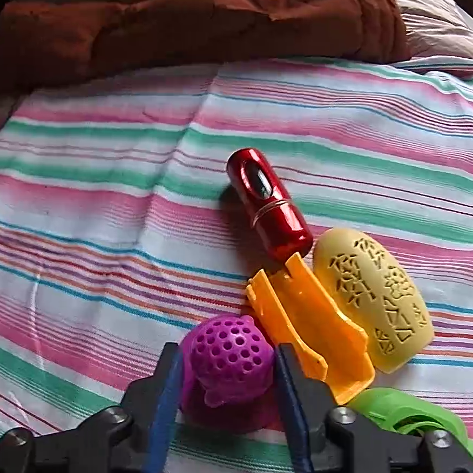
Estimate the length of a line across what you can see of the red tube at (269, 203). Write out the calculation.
Physical size ≈ 2.4 cm
Opposite edges: (248, 216), (287, 193)
Size in the image = √((287 − 248)² + (216 − 193)²) = 45 px
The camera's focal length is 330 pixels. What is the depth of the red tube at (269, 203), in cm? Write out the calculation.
Distance = focal length × physical size ÷ size in the image = 330 × 2.4 ÷ 45 = 17.6 cm
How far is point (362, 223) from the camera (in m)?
0.180
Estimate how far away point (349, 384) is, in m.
0.126
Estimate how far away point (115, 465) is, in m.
0.064
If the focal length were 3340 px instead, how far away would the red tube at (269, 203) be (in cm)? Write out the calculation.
Distance = focal length × physical size ÷ size in the image = 3340 × 2.4 ÷ 45 = 178.1 cm
